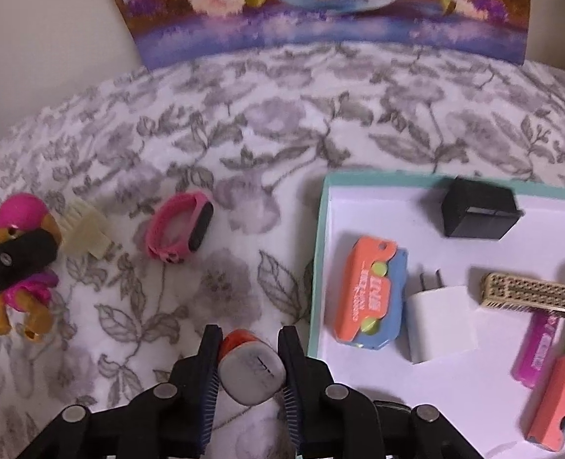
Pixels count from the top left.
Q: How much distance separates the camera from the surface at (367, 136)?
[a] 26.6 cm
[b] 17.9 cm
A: a
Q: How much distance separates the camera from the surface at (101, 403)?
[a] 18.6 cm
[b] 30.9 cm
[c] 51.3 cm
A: a
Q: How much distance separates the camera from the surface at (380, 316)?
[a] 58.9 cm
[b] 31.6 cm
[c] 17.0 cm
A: c
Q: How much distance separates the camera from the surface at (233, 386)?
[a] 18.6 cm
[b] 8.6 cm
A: b
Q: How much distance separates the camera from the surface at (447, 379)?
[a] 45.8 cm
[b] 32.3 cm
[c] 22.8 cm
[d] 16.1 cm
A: d
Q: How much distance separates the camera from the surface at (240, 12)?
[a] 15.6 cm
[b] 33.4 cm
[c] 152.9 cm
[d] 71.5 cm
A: b
